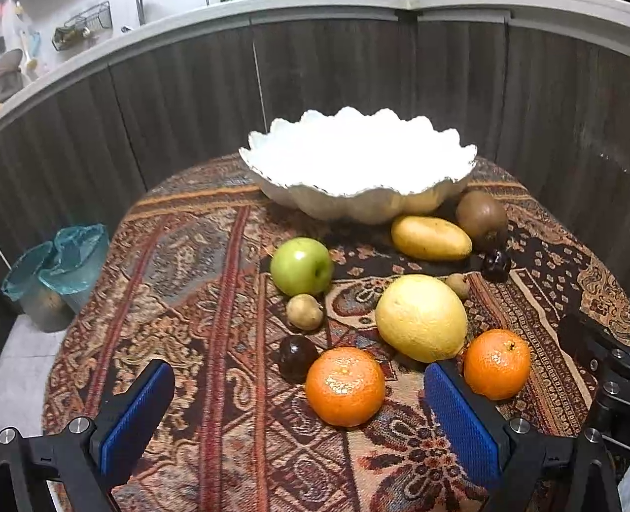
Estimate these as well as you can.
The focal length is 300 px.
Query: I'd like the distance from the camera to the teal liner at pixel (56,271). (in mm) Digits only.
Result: 703
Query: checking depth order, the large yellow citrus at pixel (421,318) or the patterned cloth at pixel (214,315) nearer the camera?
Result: large yellow citrus
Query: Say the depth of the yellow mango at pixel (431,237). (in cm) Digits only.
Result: 25.2
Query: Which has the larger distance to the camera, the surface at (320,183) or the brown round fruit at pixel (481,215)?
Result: surface at (320,183)
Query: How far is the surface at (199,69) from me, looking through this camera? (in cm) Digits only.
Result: 65.2
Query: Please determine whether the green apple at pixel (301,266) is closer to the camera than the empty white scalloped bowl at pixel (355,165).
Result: Yes
